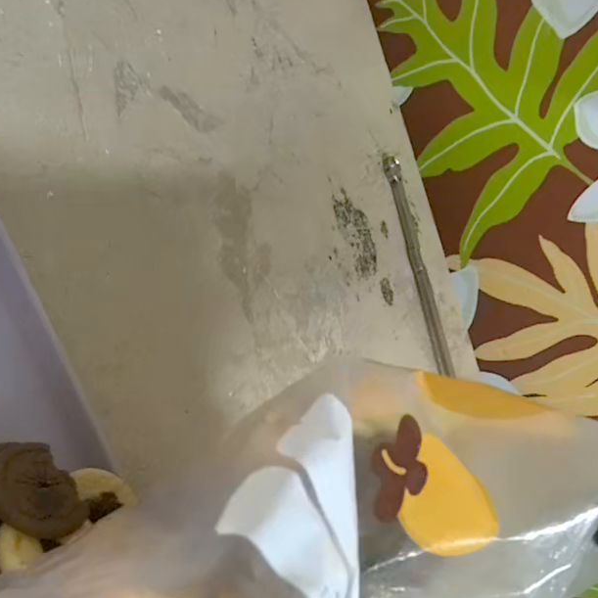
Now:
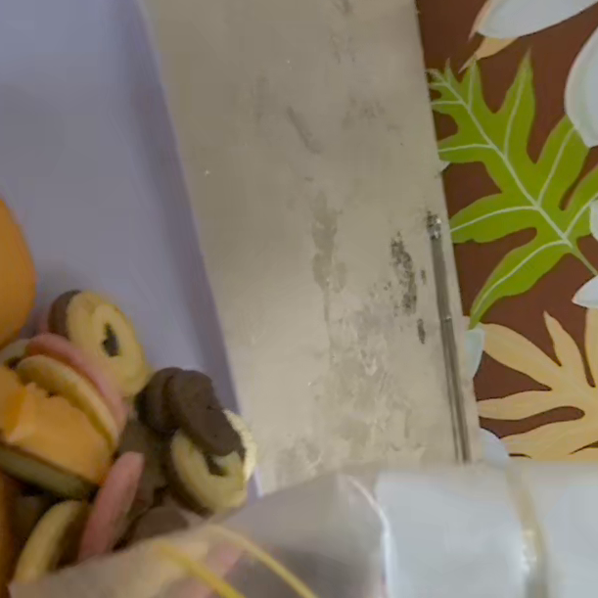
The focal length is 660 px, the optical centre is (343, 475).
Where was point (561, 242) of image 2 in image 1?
[546, 154]
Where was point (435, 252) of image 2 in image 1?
[397, 197]
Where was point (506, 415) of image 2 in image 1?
[513, 355]
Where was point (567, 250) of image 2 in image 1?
[554, 161]
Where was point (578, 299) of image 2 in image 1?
[574, 214]
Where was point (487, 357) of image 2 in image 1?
[484, 296]
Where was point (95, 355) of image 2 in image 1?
out of view
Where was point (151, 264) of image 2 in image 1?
out of view
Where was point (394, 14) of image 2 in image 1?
out of view
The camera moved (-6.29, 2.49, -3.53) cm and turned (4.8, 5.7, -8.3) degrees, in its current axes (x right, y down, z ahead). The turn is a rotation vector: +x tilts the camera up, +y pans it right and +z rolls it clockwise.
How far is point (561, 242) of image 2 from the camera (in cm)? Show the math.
In image 1: (546, 154)
Lens distortion: small, but non-square pixels can throw off triangulation
Depth by eye ≈ 64.8 cm
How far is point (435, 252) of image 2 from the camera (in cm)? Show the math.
In image 1: (397, 197)
Lens distortion: small, but non-square pixels can throw off triangulation
Depth by eye ≈ 56.5 cm
